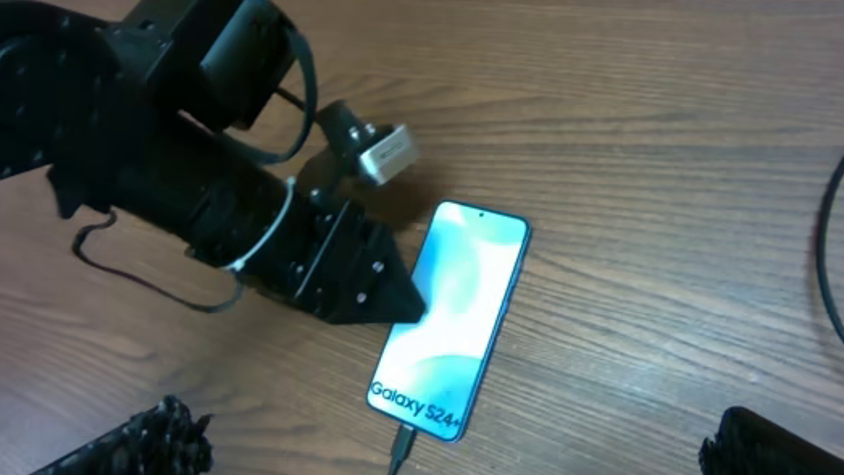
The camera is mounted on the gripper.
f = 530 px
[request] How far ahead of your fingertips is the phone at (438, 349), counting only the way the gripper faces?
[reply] approximately 8.8 inches
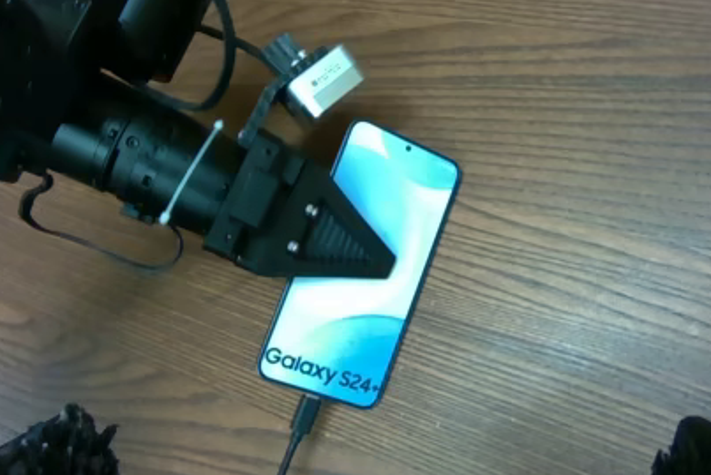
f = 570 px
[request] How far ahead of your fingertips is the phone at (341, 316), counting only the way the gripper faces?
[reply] approximately 8.9 inches
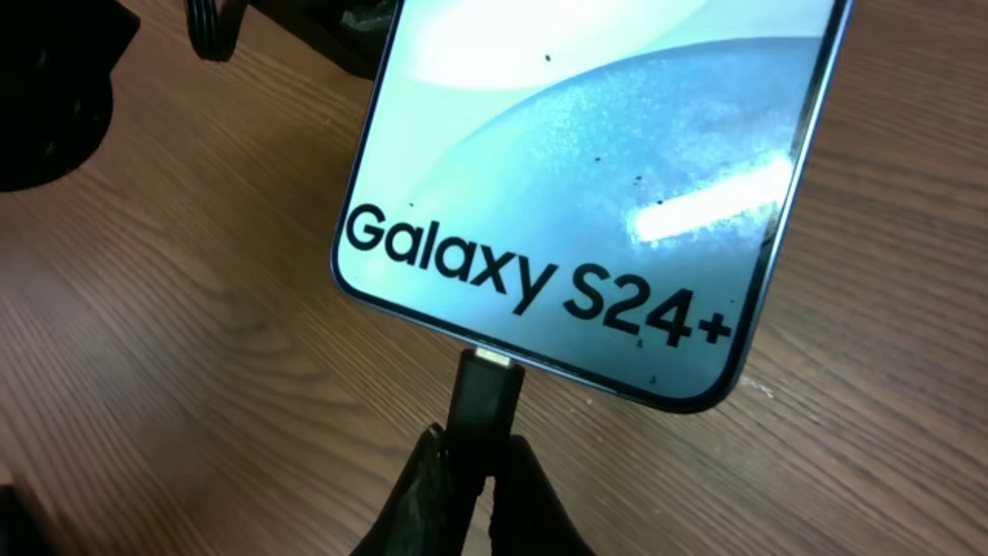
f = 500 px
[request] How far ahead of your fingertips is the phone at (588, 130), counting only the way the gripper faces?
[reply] approximately 0.5 inches
